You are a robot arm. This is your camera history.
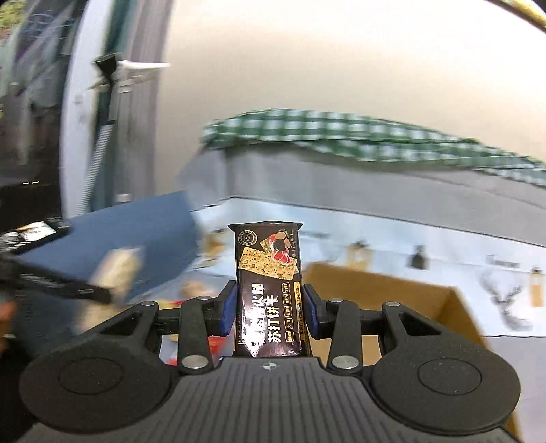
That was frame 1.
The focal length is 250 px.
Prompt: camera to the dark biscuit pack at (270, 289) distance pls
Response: About 126 mm

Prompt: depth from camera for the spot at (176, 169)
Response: About 1048 mm

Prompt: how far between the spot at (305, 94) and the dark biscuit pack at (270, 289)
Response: About 847 mm

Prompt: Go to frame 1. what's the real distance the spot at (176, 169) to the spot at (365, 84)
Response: About 842 mm

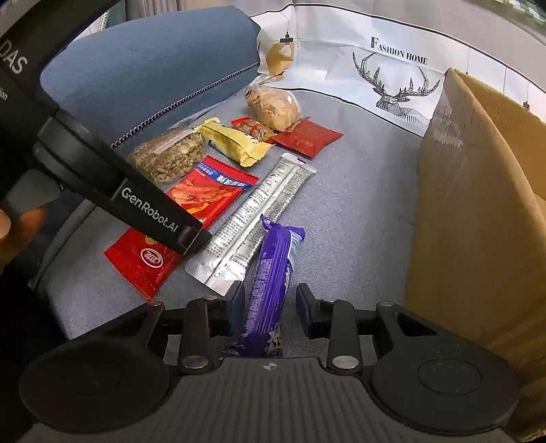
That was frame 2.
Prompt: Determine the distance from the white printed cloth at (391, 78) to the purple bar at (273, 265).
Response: About 494 mm

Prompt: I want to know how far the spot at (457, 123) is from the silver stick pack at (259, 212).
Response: About 181 mm

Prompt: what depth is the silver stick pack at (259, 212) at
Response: About 207 mm

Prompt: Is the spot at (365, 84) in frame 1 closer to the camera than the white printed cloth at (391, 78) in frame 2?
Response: No

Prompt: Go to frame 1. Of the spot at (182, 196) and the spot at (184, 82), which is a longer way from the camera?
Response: The spot at (184, 82)

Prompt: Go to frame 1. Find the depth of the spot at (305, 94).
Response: About 796 mm

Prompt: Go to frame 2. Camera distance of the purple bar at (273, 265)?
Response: About 140 mm

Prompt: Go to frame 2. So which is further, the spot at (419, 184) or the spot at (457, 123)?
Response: The spot at (419, 184)

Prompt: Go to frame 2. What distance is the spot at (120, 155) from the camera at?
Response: About 247 mm

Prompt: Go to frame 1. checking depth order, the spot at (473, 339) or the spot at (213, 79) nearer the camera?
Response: The spot at (473, 339)

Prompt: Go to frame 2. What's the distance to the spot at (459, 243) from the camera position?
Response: About 107 mm

